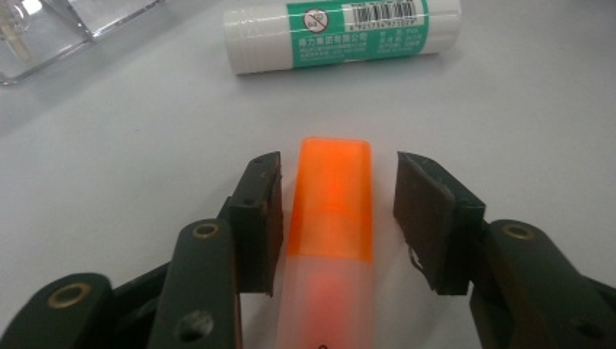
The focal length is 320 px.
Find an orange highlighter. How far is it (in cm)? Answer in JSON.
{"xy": [326, 317], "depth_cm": 7.8}
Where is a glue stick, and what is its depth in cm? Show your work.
Position in the image: (307, 34)
Opposite edges: (225, 42), (460, 17)
Span in pixels = sqrt((460 - 225)^2 + (42 - 17)^2) = 236 px
Real span: about 9.4 cm
Depth = focal length * real span / span in pixels = 320 * 9.4 / 236 = 12.7 cm
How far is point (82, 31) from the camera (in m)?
0.146
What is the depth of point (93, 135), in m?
0.124
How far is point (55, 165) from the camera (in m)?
0.117
